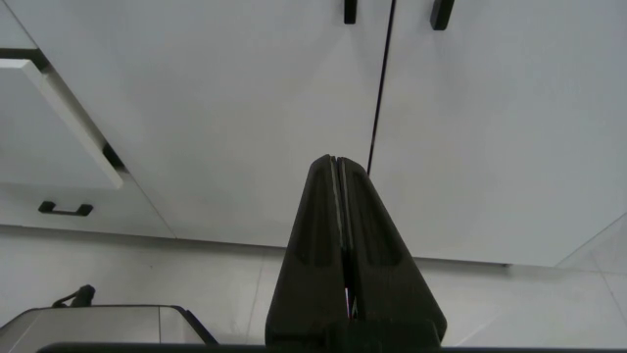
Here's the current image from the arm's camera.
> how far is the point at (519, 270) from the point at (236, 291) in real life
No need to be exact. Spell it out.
sixty-four centimetres
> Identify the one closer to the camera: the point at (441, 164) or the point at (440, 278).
the point at (441, 164)
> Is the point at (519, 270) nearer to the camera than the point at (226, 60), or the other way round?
the point at (226, 60)
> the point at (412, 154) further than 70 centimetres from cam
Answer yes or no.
no
